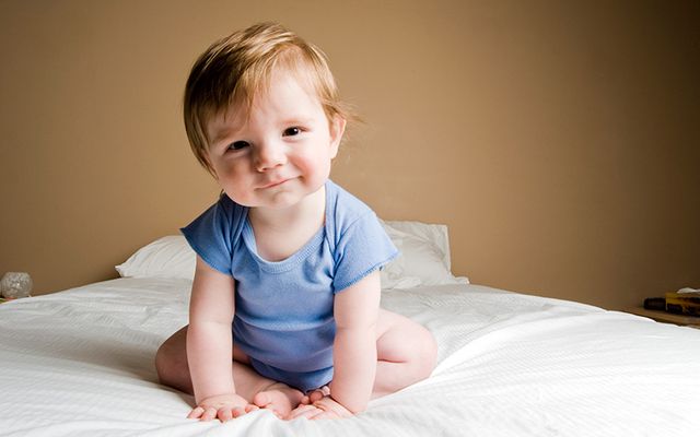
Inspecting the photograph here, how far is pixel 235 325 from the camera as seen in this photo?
1.11m

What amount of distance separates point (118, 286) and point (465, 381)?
151 centimetres

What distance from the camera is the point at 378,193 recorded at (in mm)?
3303

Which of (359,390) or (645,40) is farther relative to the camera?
(645,40)

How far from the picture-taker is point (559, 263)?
3.48 m

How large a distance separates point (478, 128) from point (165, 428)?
111 inches

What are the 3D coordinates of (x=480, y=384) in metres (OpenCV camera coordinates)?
(0.21, 0.27, 1.07)

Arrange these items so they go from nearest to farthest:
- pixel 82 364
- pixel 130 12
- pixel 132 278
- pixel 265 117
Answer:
1. pixel 265 117
2. pixel 82 364
3. pixel 132 278
4. pixel 130 12

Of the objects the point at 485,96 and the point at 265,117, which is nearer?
the point at 265,117

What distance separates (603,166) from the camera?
11.6 feet

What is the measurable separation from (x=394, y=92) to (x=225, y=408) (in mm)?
2580

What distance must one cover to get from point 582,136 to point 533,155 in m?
0.30

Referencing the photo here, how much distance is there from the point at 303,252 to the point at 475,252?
8.23 feet

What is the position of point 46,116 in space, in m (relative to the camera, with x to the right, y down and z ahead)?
(-1.44, -0.48, 3.17)

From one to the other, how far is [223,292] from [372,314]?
23 centimetres

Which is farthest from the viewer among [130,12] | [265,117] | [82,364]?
[130,12]

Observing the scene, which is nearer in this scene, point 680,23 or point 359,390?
point 359,390

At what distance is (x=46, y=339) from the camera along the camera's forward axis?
53.9 inches

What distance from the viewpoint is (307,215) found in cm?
104

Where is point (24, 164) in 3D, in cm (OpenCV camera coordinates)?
(-154, -26, 317)

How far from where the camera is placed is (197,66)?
3.06 feet

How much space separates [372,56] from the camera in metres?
3.30

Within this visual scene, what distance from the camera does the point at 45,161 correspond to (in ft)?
10.4
